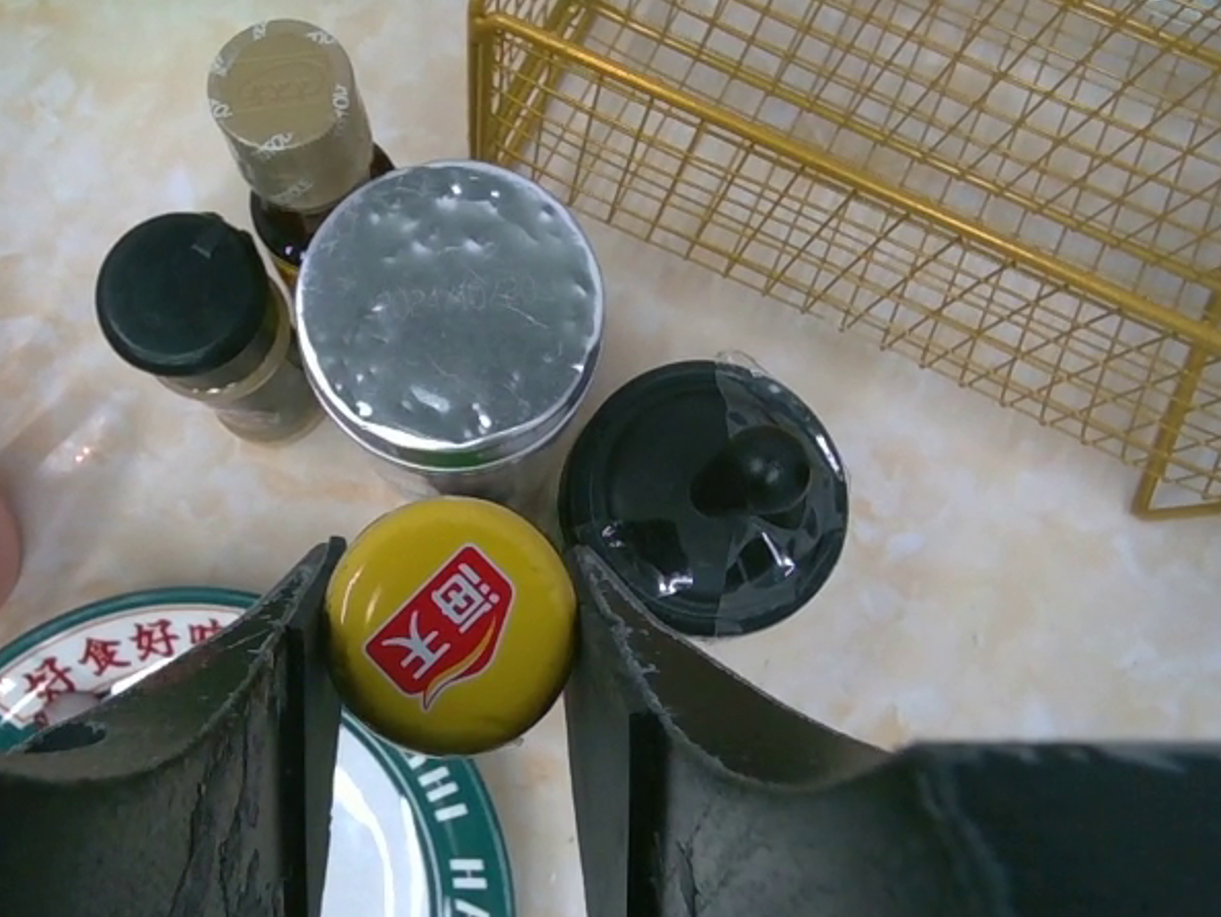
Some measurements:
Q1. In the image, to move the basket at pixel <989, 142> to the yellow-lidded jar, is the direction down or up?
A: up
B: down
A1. B

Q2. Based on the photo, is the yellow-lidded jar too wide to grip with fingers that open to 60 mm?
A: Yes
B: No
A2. B

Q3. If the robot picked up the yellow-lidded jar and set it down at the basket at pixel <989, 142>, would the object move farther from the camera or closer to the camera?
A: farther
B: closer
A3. A

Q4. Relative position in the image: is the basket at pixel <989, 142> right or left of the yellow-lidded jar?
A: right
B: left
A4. A

